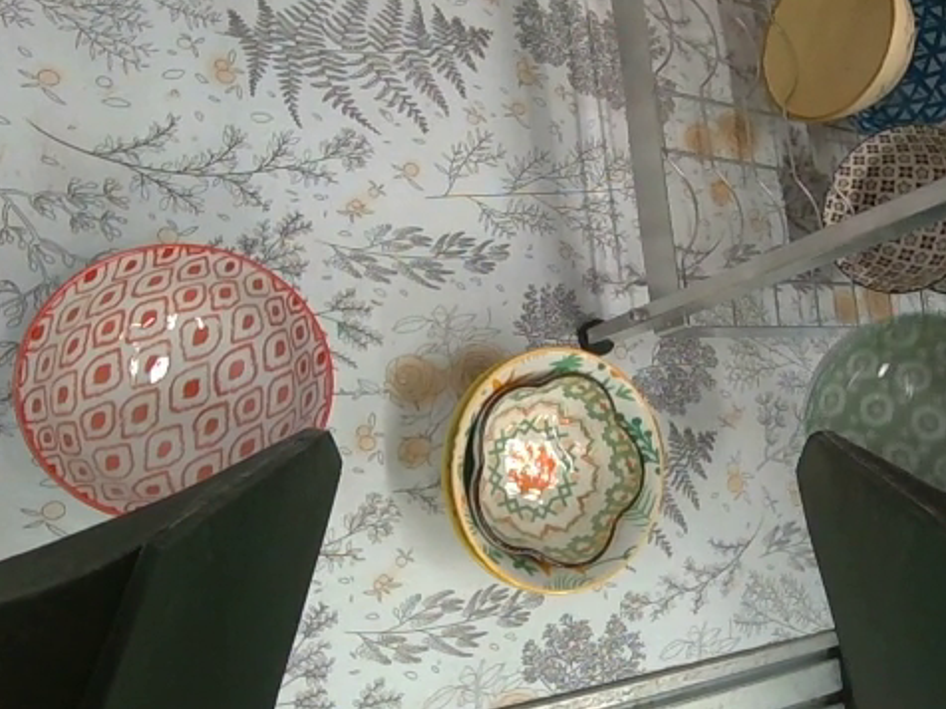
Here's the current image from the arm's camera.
With respect to the gripper tips, the lateral displacement of the dish rack at <764, 281> is 3 inches to the right.
Measured against the red-patterned bowl at <175, 358> and the yellow-rimmed bowl at <525, 572>, the gripper tips sit closer to the yellow-rimmed bowl.
The gripper's remaining advance to be level with the dish rack at <764, 281> is 7 inches.
